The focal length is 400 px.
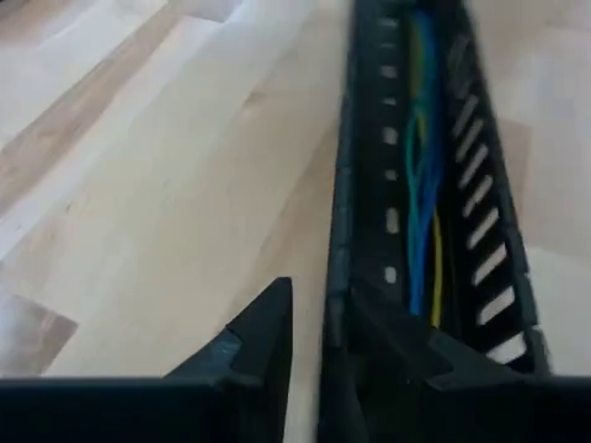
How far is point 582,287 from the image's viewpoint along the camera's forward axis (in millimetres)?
157

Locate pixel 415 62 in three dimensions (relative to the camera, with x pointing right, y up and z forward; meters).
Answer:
(0.063, 0.084, 0.213)

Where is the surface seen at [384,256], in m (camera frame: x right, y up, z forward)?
(0.034, -0.013, 0.152)

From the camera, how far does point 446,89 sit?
19.9 centimetres

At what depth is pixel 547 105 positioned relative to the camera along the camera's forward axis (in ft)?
0.704

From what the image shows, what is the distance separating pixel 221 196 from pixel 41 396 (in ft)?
0.482

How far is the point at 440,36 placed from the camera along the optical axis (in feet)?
0.716

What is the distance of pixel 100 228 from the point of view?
167 millimetres

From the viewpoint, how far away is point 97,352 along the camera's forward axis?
0.456 ft

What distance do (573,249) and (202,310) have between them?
152mm

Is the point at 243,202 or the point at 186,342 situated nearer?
the point at 186,342

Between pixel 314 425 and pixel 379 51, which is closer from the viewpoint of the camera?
pixel 314 425

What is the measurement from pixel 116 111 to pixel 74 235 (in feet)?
0.250

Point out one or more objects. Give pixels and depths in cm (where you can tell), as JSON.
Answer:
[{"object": "cables", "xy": [415, 185]}, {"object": "duct", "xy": [334, 277]}, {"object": "channel", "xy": [374, 222], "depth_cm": 16.0}]

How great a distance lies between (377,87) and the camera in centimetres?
20.3

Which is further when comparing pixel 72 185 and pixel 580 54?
pixel 580 54

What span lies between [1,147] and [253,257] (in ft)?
0.463

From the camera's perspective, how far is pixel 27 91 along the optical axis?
21.2cm
